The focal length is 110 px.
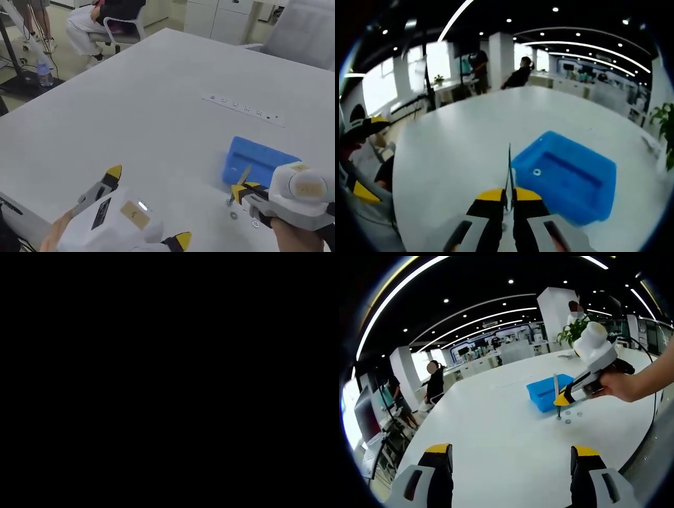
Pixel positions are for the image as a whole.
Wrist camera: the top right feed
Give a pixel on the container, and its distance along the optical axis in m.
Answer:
(572, 179), 0.180 m

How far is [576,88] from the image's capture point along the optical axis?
198.1 centimetres

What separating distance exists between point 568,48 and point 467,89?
205.99 inches

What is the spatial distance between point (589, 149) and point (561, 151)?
0.064m

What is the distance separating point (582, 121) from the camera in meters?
0.385

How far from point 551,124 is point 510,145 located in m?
0.179

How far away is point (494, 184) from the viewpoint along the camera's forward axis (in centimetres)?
18.6

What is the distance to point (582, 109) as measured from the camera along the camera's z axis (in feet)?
1.677

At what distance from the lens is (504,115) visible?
424 mm

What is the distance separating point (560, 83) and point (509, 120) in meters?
2.505

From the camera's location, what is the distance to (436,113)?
49.9cm

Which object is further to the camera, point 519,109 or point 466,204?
point 519,109

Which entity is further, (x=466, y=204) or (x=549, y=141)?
(x=549, y=141)

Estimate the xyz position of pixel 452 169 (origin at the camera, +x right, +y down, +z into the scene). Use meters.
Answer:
(-0.122, 0.077, 0.212)

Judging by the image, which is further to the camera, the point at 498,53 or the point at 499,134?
the point at 498,53

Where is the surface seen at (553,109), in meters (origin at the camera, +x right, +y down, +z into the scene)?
(0.218, -0.119, 0.488)

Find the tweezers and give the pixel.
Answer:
(510, 168)

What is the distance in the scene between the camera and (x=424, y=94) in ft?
1.608

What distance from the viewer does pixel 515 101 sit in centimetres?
57.3
